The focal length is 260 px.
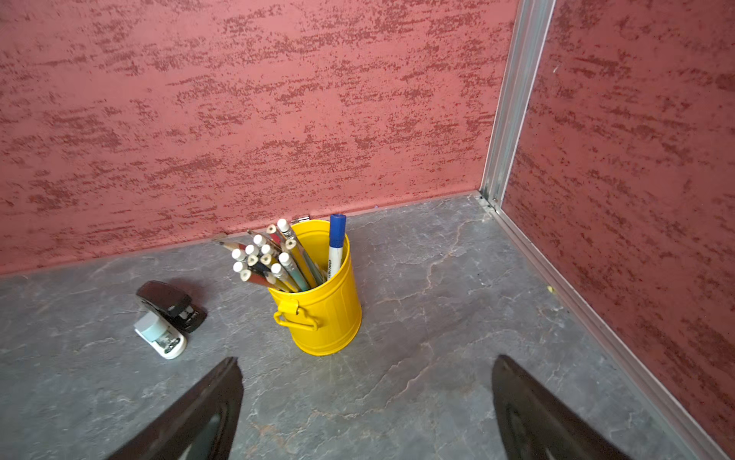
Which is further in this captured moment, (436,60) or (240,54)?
(436,60)

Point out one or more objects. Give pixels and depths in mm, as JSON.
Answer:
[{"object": "yellow pen cup", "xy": [318, 311], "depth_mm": 246}]

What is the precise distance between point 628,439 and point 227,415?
0.322 metres

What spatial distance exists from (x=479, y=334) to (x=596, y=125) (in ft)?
0.902

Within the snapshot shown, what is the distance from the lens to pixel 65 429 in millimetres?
270

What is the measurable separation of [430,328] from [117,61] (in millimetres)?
506

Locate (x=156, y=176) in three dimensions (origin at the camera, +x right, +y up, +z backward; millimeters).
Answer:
(-341, 74, -427)

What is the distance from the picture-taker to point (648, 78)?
10.05 inches

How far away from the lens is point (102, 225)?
0.464 m

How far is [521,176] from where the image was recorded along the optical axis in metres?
0.458

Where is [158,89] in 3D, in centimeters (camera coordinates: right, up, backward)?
(-28.2, 17.5, -35.7)

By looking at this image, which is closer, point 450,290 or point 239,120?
point 450,290

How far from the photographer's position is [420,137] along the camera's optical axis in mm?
458

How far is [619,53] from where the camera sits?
0.277 meters

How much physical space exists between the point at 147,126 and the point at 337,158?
28.5cm

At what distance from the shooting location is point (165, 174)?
42.7 cm

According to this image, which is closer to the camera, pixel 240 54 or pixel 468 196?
pixel 240 54

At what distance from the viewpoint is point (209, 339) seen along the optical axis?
1.081ft
